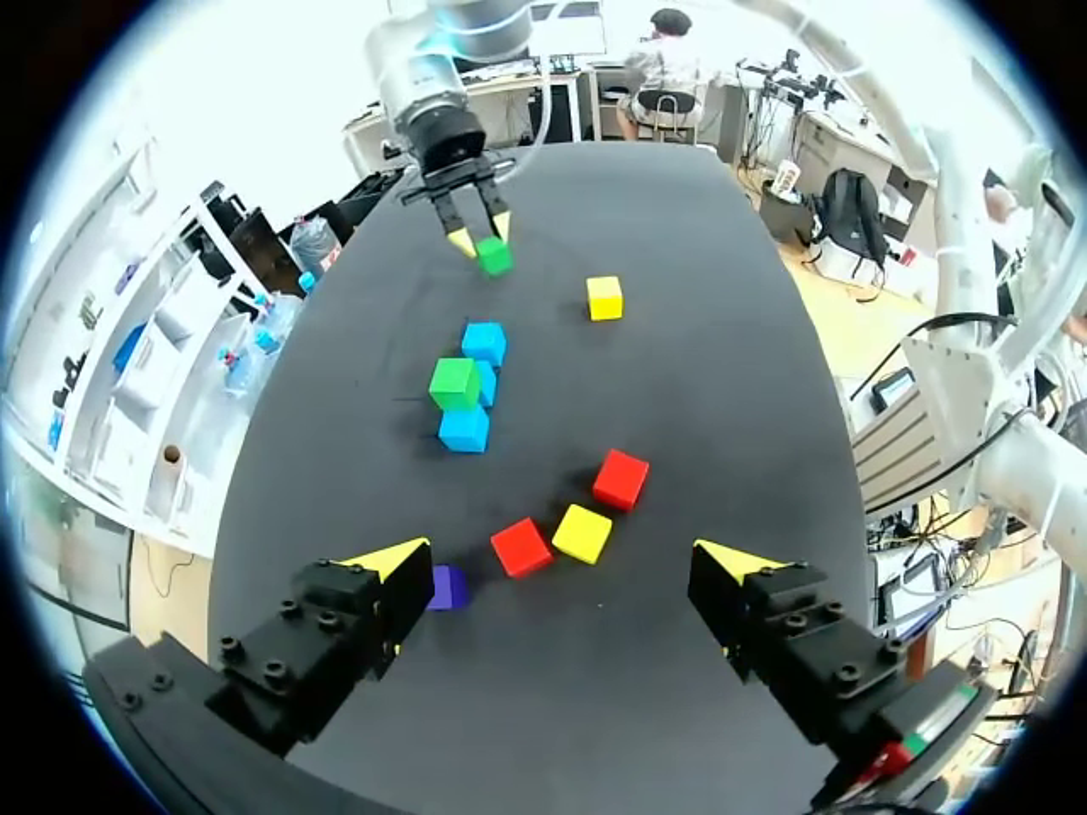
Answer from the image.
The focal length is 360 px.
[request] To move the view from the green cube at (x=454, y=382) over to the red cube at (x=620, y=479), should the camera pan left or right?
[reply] Right.
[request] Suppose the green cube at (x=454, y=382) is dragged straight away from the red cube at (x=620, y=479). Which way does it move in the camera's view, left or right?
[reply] Left.
